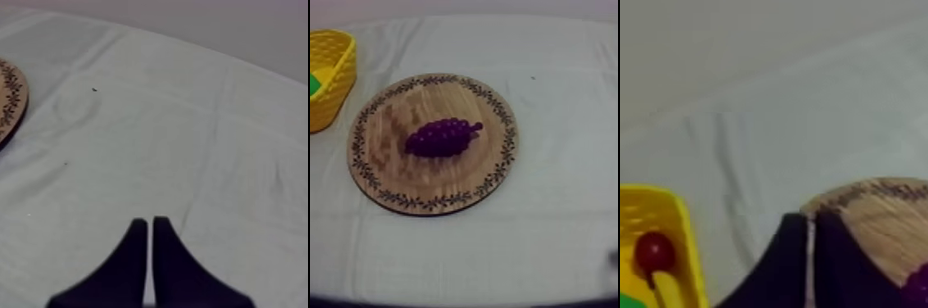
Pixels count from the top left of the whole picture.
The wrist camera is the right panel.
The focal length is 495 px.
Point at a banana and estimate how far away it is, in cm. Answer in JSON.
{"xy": [672, 299], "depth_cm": 50.1}
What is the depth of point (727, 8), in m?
0.668
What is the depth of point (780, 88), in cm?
76.4
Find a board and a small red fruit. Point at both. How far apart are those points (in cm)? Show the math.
Board: pixel (894, 232), depth ≈ 57.7 cm
Small red fruit: pixel (654, 251), depth ≈ 52.2 cm
Offset in the image plane ≈ 27.7 cm
Depth offset = 57.7 − 52.2 = 5.5 cm
Straight-line distance = √(offset in the image plane² + depth offset²) = √(27.7² + 5.5²) = 28.2 cm
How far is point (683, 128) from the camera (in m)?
0.723
